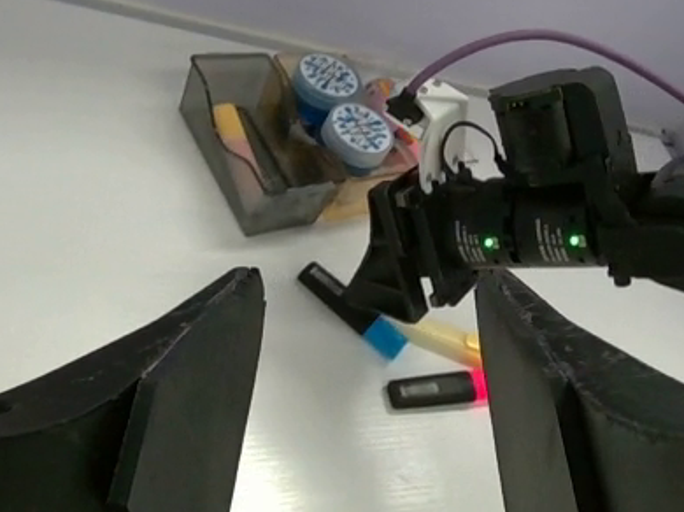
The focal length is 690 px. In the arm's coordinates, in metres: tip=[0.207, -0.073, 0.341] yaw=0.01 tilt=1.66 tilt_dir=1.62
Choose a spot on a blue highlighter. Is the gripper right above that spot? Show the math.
Blue highlighter: at (379, 334)
Spot straight below the gripper: below the image
Error right in the image ≈ 0.143 m
Error up in the image ≈ 0.223 m
Image right, in the arm's axes = (cos(yaw), sin(yaw)) = (cos(0.01), sin(0.01)) = (1.000, 0.010)
Image up, in the arm's axes = (-sin(yaw), cos(yaw)) = (-0.010, 1.000)
Move = error right · image right + error up · image up = 0.143 · (1.000, 0.010) + 0.223 · (-0.010, 1.000) = (0.141, 0.224) m
Goal = tip + move = (0.207, -0.073) + (0.141, 0.224) = (0.348, 0.151) m
Length of the move = √(0.141² + 0.224²) = 0.265 m
Lined up (within 0.02 m)? 0.265 ≥ 0.02, so no
